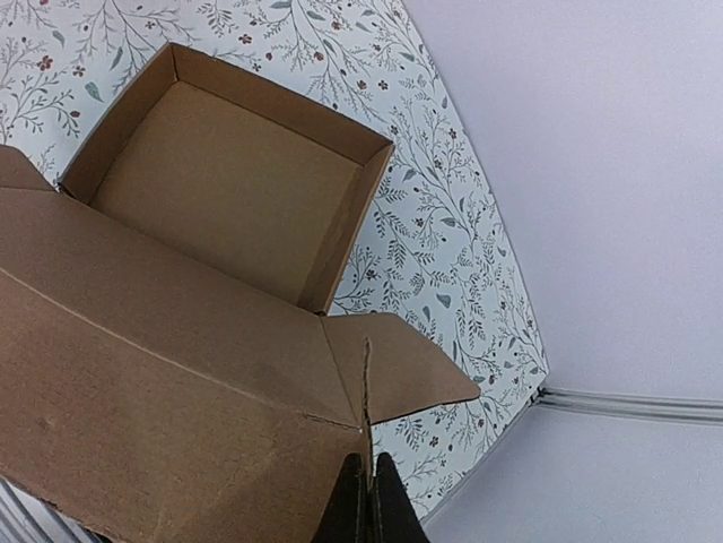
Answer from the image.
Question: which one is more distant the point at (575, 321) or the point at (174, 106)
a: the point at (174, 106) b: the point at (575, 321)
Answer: b

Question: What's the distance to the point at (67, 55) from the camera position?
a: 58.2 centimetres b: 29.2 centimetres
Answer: b

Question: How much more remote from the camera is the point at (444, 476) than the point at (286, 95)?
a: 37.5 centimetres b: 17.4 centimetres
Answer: b

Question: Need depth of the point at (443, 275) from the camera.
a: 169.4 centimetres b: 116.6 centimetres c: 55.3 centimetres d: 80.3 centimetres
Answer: c

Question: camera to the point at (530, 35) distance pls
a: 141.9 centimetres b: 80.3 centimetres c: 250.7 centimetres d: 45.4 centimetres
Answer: d

